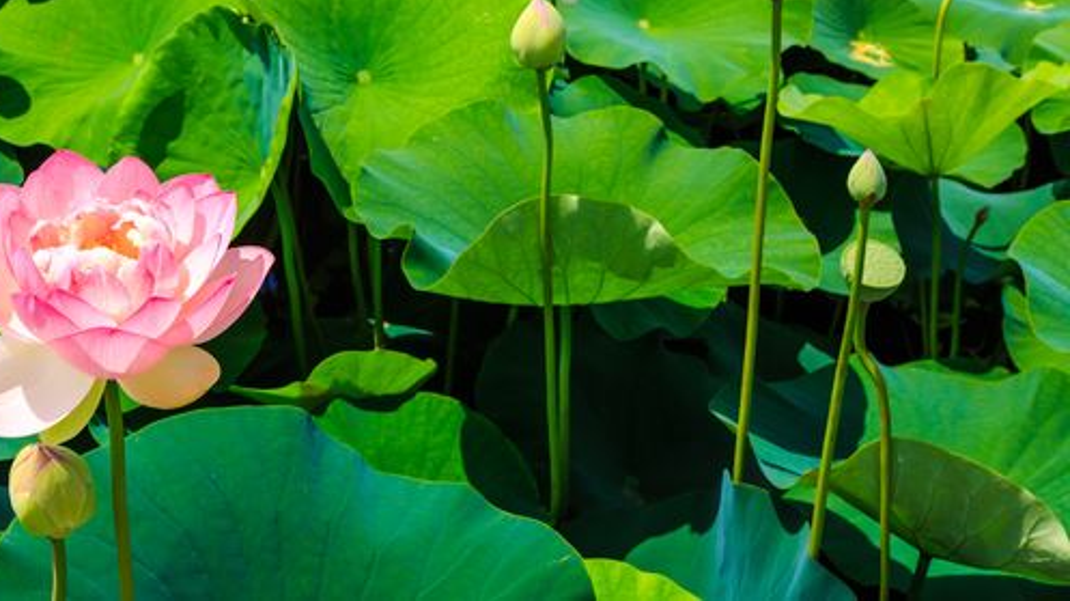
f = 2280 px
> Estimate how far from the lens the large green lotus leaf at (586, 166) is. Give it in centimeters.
I'd estimate 230.0 cm.
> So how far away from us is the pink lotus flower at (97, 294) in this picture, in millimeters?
That's 1554 mm.
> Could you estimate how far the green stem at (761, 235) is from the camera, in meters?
It's roughly 1.892 m from the lens.
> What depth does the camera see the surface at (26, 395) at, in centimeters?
The surface at (26, 395) sits about 159.9 cm away.
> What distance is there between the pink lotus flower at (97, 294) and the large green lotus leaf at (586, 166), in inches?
I'd say 33.5 in.
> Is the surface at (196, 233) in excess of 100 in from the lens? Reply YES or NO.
NO
